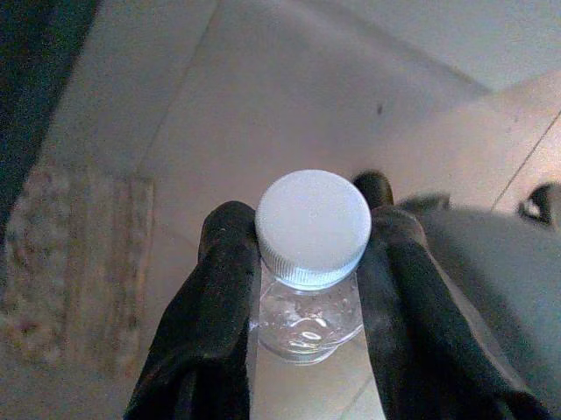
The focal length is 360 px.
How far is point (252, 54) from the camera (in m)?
0.640
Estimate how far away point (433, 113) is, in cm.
60.9
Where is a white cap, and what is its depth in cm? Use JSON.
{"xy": [312, 216], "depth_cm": 8.6}
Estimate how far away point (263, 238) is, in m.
0.083
